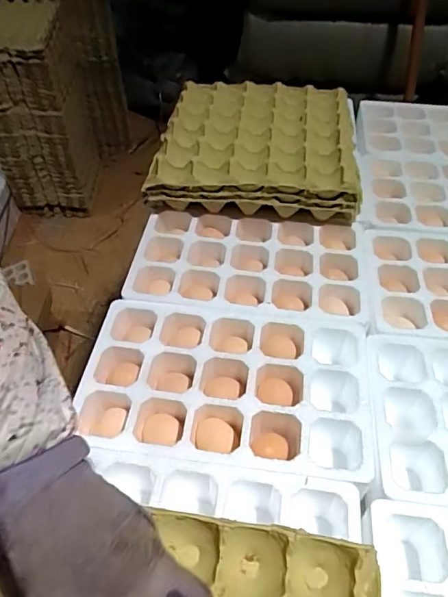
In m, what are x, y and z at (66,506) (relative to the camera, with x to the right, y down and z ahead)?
(-0.087, 0.115, 0.264)

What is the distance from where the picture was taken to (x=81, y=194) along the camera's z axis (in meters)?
1.754

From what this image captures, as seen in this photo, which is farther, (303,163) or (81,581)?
(303,163)

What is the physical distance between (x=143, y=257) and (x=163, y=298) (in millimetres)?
77

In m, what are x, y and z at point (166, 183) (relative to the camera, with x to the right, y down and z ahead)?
(-0.075, -0.149, 0.619)

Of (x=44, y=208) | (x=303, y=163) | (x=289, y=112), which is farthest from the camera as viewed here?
(x=44, y=208)

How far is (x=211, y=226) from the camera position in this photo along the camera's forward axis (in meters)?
0.677

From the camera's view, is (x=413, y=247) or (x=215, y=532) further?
(x=413, y=247)

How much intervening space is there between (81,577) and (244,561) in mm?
165

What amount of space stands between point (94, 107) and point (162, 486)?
5.725 feet

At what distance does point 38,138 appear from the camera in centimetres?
158.3

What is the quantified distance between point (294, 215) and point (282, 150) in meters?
0.092

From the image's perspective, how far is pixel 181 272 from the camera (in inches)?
23.86

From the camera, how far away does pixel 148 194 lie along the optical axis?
633mm

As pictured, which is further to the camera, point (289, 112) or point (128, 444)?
point (289, 112)

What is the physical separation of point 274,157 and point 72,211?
1398 millimetres

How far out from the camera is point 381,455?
438 mm

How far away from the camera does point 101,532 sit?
0.854 ft

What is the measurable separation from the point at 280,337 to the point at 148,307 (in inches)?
6.18

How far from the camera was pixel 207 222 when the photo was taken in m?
0.675

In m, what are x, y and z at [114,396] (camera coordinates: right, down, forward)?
(-0.114, 0.102, 0.496)

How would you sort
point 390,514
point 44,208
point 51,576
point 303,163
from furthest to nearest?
point 44,208
point 303,163
point 390,514
point 51,576

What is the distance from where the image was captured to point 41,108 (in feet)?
4.858
